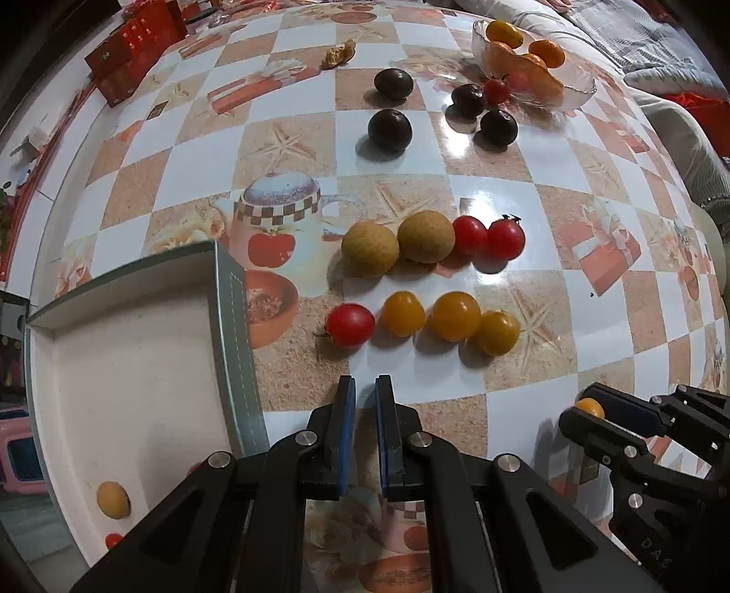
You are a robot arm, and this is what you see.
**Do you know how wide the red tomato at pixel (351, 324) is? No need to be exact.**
Roughly 20 millimeters.

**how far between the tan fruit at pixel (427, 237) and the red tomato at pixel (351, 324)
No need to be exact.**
Roughly 51 millimeters.

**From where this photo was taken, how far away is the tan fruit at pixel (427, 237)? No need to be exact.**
Roughly 122 millimeters.

